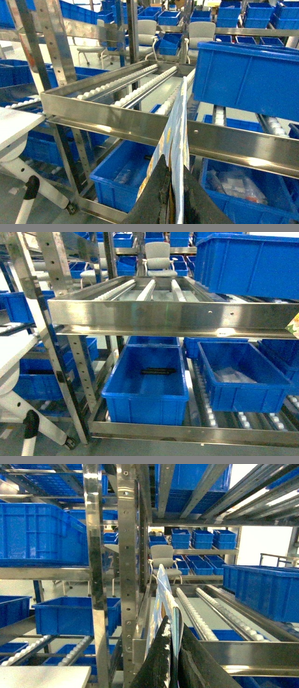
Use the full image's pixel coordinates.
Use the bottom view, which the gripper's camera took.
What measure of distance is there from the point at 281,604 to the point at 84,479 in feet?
2.350

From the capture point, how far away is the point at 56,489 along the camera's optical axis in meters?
1.044

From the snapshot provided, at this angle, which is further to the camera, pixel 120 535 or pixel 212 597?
pixel 212 597

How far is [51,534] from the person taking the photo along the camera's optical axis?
0.546m

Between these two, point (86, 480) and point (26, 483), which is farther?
point (26, 483)

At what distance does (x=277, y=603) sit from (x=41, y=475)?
1.137 m

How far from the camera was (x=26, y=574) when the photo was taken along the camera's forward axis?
0.552m

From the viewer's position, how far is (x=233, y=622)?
0.737 m

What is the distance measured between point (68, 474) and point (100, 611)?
81.5cm

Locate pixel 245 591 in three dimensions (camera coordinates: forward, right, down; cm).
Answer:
(87.0, 42.8, 5.6)

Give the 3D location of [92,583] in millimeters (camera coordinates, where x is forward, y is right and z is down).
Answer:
(534, -173, 11)

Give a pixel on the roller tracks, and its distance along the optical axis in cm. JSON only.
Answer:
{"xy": [215, 605], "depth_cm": 97.1}

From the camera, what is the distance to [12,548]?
1.726 feet

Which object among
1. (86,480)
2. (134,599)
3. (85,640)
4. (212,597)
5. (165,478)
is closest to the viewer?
(86,480)

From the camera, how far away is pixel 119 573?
23.62 inches

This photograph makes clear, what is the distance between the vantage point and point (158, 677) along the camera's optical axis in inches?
2.41

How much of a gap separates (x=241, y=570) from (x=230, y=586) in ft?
0.620

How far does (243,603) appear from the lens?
2.968 feet
